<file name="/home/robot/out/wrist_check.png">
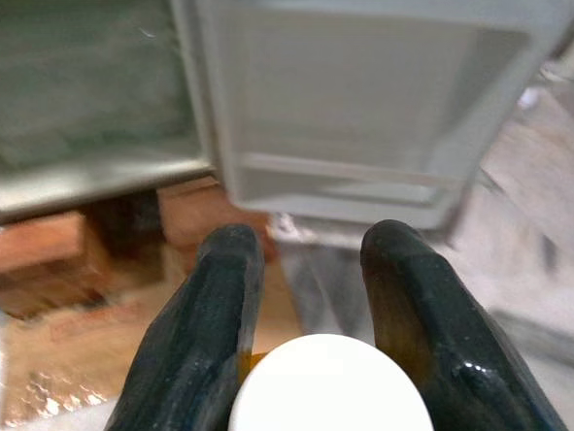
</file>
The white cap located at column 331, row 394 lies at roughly 6 centimeters from the camera.
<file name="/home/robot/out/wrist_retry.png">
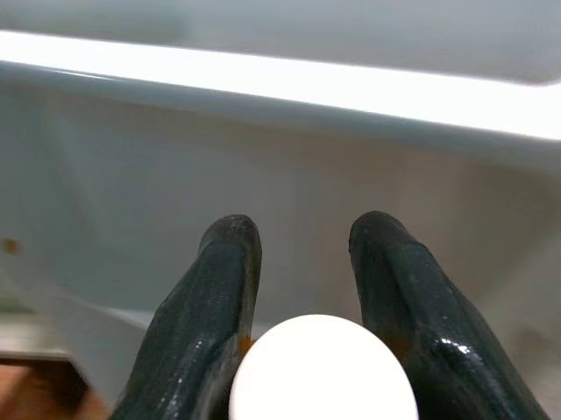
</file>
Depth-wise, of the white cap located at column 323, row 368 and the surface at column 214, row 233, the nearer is the white cap located at column 323, row 368.
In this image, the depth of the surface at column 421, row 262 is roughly 7 centimeters.
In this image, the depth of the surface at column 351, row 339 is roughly 6 centimeters.
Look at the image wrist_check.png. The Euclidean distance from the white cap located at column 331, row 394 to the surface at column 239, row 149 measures 53 centimeters.
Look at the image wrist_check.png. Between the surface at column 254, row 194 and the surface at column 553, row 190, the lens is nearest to the surface at column 254, row 194.
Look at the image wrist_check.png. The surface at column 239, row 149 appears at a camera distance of 57 centimeters.
